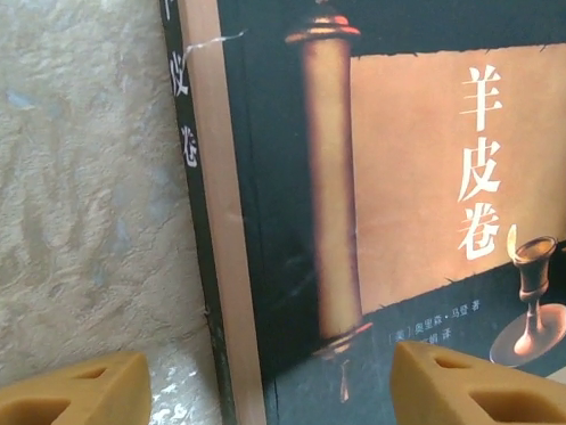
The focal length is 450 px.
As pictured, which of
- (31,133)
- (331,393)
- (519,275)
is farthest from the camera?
(519,275)

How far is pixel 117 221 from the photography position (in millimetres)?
86

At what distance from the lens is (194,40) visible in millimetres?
74

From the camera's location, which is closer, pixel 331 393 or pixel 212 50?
pixel 212 50

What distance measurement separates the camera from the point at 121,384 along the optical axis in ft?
0.260

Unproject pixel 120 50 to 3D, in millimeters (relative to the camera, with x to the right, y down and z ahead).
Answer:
(-30, -30, 81)

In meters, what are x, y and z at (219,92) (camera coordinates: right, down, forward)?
(-0.011, -0.021, 0.078)

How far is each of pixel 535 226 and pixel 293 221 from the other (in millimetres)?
79

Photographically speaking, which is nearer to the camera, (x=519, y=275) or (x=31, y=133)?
(x=31, y=133)

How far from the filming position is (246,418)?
9.4cm

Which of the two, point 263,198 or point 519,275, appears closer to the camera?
point 263,198

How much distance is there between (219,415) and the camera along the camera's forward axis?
106 mm

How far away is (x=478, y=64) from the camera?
0.107 m

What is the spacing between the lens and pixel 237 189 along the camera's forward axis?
8.2cm

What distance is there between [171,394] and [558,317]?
4.71 inches

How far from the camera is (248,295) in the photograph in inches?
3.47

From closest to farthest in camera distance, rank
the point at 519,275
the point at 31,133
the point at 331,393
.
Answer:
the point at 31,133
the point at 331,393
the point at 519,275

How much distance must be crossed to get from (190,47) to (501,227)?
0.093 meters

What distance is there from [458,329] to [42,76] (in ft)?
0.377

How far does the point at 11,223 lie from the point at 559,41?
138mm

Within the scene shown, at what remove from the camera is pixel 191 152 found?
84 mm

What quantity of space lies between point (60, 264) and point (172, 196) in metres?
0.025

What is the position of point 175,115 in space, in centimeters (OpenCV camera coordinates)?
(-2.2, -2.0, 8.8)
